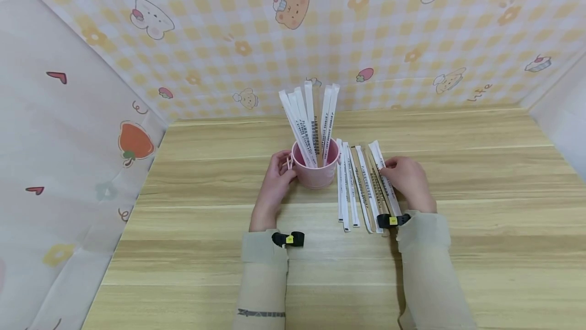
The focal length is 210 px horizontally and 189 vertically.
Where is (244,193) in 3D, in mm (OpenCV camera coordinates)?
(-123, 75, 504)

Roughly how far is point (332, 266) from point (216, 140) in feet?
1.464

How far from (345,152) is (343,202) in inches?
5.71

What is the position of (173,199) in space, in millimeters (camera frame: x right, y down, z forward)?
(-290, 93, 504)

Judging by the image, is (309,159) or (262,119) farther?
(262,119)

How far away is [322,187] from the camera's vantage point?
1.609 ft

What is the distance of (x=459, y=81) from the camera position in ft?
1.735

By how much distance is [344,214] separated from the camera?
45.1cm

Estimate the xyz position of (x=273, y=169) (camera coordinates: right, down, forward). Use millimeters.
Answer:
(-46, 11, 427)

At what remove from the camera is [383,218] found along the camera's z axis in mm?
419

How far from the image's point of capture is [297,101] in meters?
0.399

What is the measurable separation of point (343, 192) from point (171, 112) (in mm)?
540

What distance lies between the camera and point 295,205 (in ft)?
1.561

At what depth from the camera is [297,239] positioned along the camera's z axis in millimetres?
428

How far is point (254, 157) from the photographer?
0.554 meters

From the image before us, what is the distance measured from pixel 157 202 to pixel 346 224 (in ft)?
1.436

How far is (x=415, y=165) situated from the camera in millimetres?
414

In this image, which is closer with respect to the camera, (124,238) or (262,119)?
(124,238)

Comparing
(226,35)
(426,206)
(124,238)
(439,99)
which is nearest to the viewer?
(426,206)

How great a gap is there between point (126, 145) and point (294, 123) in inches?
15.87

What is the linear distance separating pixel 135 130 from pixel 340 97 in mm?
530

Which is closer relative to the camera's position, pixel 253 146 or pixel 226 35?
pixel 226 35

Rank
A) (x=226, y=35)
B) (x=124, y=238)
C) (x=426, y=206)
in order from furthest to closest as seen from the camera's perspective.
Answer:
(x=124, y=238), (x=226, y=35), (x=426, y=206)
